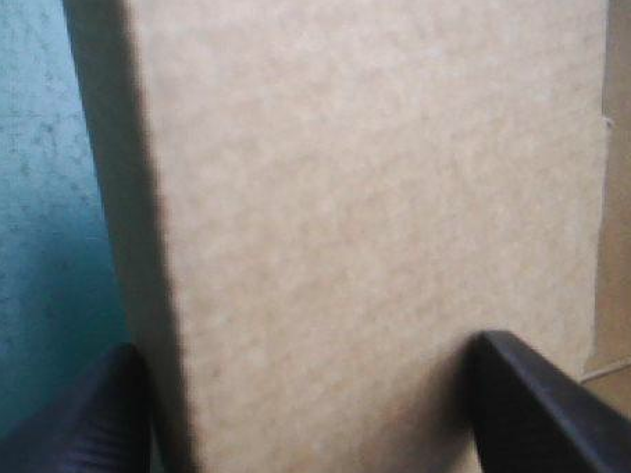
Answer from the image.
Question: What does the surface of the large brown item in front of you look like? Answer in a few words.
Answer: Mottled, with faint ridges

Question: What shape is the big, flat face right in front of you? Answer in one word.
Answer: Rectangular

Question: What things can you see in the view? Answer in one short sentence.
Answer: I can see a brown cardboard-like box, a blue-green surface and two dark gripper fingertips.

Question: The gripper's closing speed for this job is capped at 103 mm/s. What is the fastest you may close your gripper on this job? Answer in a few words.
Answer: 103 mm/s

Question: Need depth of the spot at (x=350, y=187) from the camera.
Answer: About 95mm

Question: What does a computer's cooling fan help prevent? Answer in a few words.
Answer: Overheating of its parts

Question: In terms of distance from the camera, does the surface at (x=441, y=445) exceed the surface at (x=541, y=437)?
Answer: Yes

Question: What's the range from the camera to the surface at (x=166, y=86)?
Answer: About 76mm

